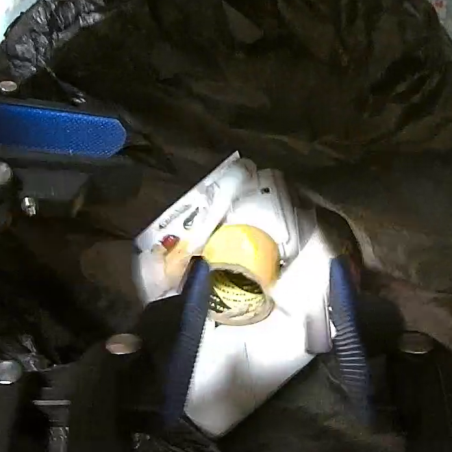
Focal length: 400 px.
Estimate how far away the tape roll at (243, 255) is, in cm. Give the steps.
Physical size ≈ 5.1 cm
Opposite edges: (240, 225), (240, 325)
Apparent size = 325 - 225 = 100 px
Depth = focal length · physical size / apparent size = 400 · 5.1 / 100 = 20.4 cm
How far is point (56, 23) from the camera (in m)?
0.117
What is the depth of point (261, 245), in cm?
19.3
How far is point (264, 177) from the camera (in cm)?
21.7
